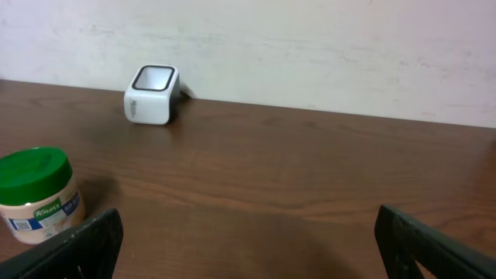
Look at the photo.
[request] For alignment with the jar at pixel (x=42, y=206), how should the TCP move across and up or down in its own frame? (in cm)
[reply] 19.2 to the left / 8.4 down
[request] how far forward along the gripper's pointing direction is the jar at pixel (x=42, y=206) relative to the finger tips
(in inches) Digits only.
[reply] 4.4
